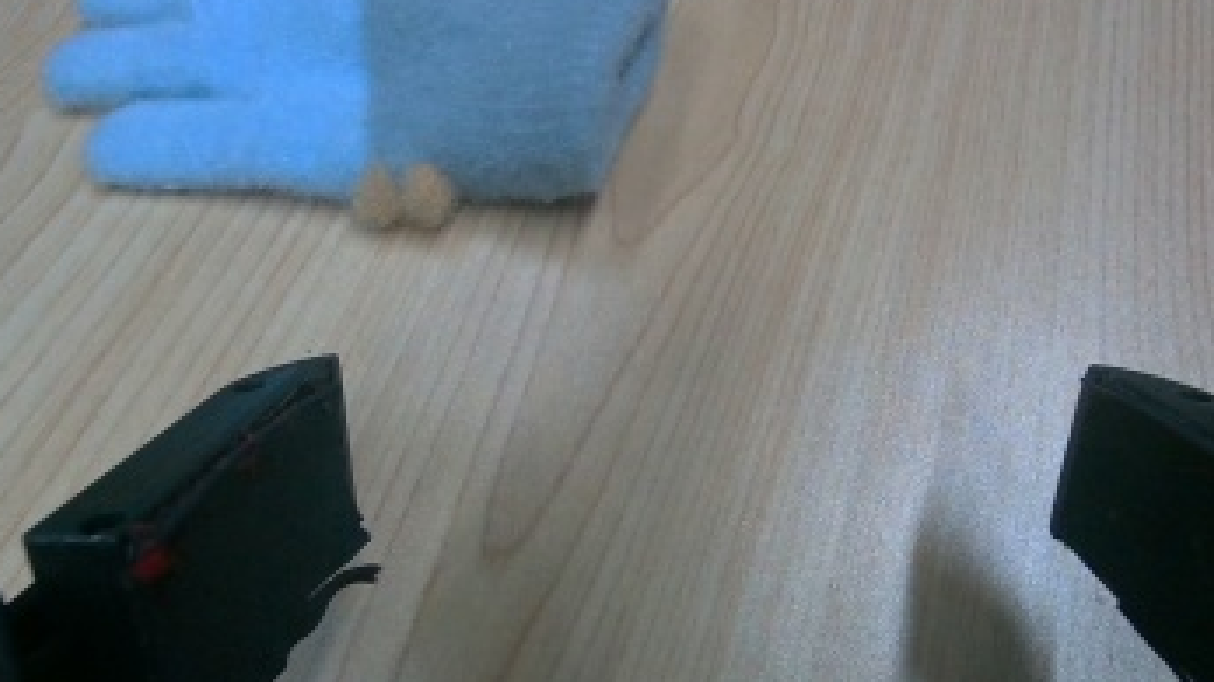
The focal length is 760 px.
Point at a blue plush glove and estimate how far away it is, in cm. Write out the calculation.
Location: (341, 75)
Endpoints: (50, 85), (645, 85)
Span in the image = 645 − 50 = 595 px
Physical span ≈ 12.4 cm
Distance = focal length × physical span ÷ span in the image = 760 × 12.4 ÷ 595 = 15.8 cm
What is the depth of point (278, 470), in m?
0.074
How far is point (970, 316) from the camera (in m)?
0.128
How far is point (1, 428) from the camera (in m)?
0.125
